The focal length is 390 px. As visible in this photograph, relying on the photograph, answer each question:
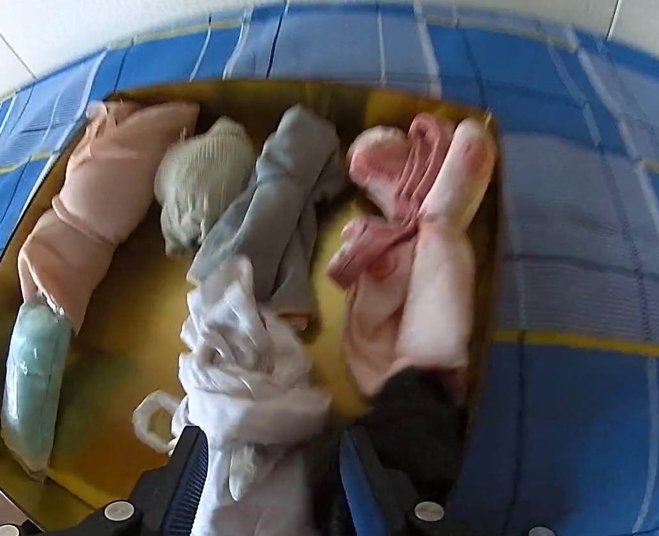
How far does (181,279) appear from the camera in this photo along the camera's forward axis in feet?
0.740

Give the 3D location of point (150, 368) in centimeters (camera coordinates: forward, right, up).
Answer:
(20.0, -10.1, -5.6)

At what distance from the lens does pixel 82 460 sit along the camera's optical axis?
0.578ft

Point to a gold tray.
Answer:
(115, 332)

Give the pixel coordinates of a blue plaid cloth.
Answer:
(632, 268)

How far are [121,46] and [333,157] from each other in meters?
0.390

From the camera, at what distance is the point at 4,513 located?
0.524 m

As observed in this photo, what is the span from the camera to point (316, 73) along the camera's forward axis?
31.9 centimetres

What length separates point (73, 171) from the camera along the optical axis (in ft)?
0.696

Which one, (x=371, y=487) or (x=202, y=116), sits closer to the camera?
(x=371, y=487)

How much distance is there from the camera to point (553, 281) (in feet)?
0.715

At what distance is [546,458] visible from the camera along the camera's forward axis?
175 millimetres

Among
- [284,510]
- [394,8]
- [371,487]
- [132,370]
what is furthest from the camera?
[394,8]

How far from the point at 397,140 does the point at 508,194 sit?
93 mm

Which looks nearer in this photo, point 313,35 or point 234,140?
point 234,140

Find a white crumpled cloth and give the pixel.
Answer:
(250, 384)

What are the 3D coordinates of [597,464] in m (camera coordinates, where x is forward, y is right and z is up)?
(0.171, 0.165, -0.105)

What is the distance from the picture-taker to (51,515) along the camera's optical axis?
0.135 meters

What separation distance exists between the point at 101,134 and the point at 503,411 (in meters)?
0.301

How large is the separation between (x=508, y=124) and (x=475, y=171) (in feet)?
0.459
